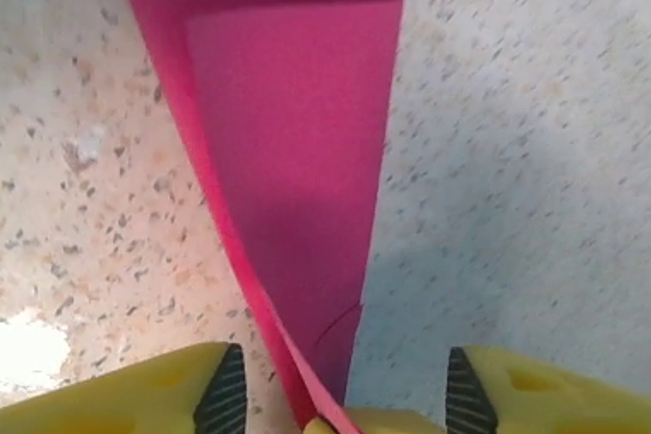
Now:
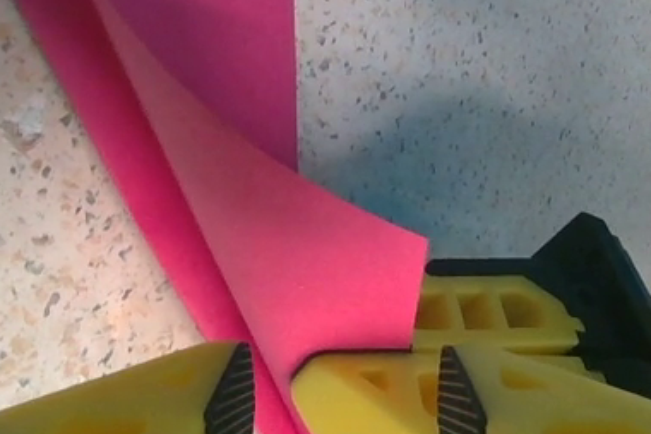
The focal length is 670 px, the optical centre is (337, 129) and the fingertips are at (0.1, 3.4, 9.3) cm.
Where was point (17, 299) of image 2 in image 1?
[37, 296]
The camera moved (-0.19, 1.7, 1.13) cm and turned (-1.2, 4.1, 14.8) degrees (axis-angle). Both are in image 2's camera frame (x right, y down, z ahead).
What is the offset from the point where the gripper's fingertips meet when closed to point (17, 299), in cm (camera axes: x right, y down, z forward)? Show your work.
In image 1: (37, 296)
Lens distortion: small
With the camera's turn undone = (37, 296) rotated by (1.2, -4.1, -14.8) degrees = (33, 366)
Parallax in y = 366 − 299 = 67 px
Pixels from centre = 366 − 129 = 237 px
Depth = (focal length × move down − pixels from centre × move ahead) / parallax = (670 × 1.7 − 237 × 1.13) / 67 = (1139 − 267.81) / 67 = 871.19 / 67 = 13.0 cm
Right of the camera = (x − centre x) × depth / focal length = (17 − 337) × 13.0 / 670 = -6.2 cm
Down from the camera = (y − centre y) × depth / focal length = (299 − 129) × 13.0 / 670 = 3.3 cm
From the fingertips = (right, down, depth) − fingertips = (-6.2, 3.3, 13.0) − (0.1, 3.4, 9.3) = (-6.3, -0.1, 3.7) cm
Would closing now pinch that exact spot? no
